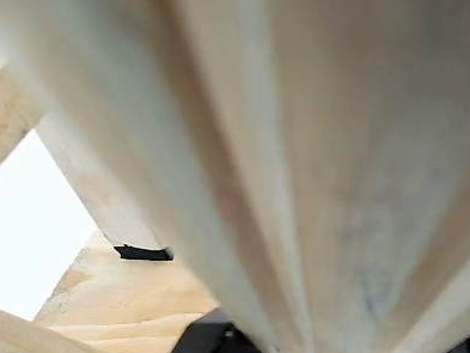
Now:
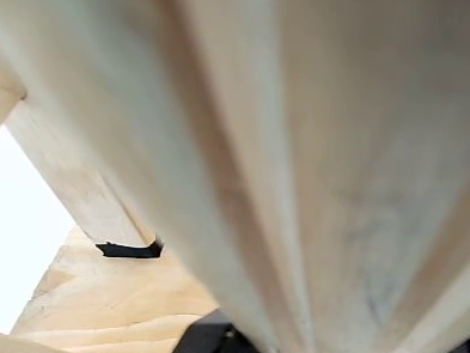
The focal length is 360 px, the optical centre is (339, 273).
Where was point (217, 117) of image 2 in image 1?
moved
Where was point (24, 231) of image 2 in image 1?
[53, 226]
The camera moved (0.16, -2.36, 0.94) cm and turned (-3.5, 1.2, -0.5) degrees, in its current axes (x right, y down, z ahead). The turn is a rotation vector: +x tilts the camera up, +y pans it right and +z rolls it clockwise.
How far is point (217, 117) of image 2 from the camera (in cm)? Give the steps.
Same point in image 1: it moved, so can't triangulate
Depth by eye ≈ 4.0 cm
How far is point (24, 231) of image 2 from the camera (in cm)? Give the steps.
Same point in image 1: (53, 226)
Lens distortion: small
Corrected for the turn = (53, 226) rotated by (3.5, -1.2, 0.5) degrees = (38, 200)
Shift in y = 200 - 231 = -31 px
Pixels from centre = 200 - 273 = -73 px
Depth = (focal length · move down - pixels from centre · move ahead) / shift = (360 · (-2.36) - (-73) · 0.94) / (-31) = (-849.6 - (-68.62)) / (-31) = -780.98 / (-31) = 25.2 cm
